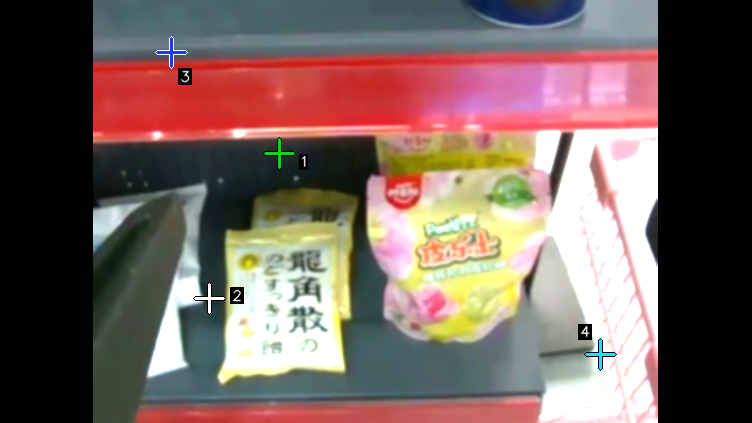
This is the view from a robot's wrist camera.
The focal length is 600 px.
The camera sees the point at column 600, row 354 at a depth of 1238 mm.
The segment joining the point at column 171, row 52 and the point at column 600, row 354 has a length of 1156 mm.
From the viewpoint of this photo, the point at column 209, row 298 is 713 mm away.
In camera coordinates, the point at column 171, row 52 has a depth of 302 mm.
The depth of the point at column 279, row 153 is 795 mm.
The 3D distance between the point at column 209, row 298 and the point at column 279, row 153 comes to 211 mm.
